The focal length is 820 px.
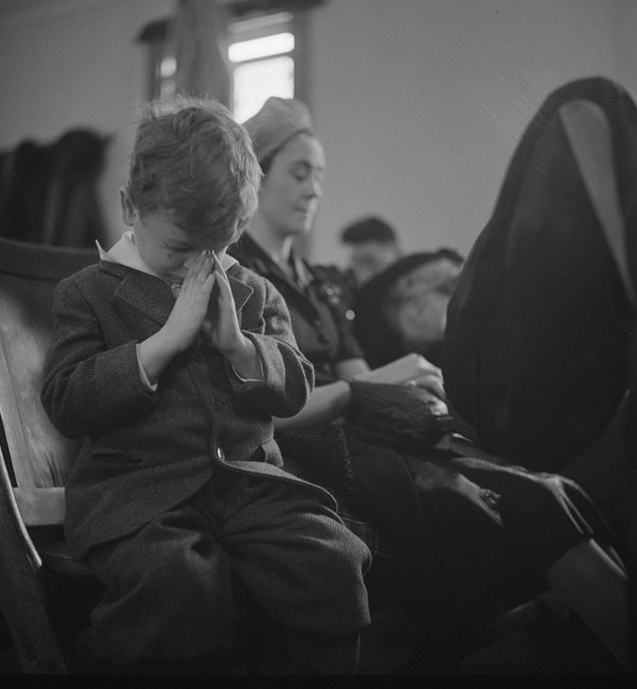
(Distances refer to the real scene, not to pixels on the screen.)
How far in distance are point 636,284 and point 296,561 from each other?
2.78ft

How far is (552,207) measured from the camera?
1594 mm

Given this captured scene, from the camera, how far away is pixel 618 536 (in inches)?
62.6

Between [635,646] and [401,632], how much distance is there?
1.53 feet

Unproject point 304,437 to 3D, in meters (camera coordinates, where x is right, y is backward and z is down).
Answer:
(-0.03, -1.56, 0.18)

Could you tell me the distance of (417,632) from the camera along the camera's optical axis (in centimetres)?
155

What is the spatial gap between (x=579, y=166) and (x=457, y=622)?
2.97ft

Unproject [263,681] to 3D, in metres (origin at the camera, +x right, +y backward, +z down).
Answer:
(-0.10, -1.56, 0.64)

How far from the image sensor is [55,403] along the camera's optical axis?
1475mm

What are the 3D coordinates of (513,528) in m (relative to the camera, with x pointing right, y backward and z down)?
(0.37, -1.55, 0.35)

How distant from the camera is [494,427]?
159 centimetres

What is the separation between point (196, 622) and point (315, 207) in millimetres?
796

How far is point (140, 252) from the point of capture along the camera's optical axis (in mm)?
1518

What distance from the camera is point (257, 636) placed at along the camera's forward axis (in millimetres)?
1462

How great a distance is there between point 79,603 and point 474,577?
73 centimetres

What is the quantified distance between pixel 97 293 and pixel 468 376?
726 millimetres

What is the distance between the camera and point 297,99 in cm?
162

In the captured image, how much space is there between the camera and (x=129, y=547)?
142 centimetres
